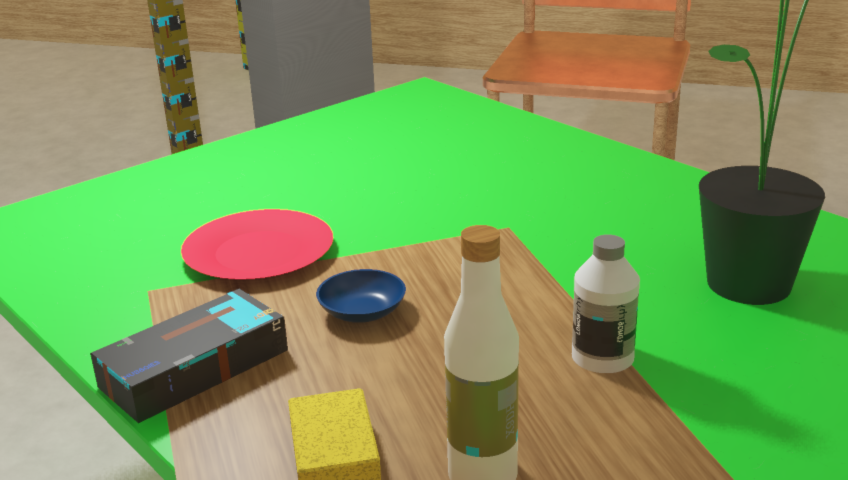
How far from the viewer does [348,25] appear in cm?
253.0

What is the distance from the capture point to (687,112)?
3.39m

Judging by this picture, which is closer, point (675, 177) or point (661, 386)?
point (661, 386)

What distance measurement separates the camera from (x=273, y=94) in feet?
8.19

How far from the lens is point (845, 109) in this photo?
3.37 m

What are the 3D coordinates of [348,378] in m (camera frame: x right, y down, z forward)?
(-0.075, 0.138, 1.019)

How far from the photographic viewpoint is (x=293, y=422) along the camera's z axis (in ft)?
2.98

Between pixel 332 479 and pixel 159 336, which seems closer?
pixel 332 479

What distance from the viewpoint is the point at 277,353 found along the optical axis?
1058mm

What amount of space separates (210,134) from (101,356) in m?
2.44

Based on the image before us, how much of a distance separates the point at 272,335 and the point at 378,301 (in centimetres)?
14.5

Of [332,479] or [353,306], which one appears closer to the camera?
[332,479]

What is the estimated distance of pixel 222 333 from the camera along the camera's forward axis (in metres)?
1.02

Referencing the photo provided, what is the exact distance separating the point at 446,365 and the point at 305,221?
0.53m

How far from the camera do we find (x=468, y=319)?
31.40 inches

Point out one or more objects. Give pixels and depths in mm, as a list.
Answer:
- bowl (361, 294): 1156 mm
- plate (257, 243): 1279 mm

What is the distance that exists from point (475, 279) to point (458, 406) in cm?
11.4

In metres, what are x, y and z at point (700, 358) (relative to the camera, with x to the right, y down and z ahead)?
(0.278, 0.119, 1.030)
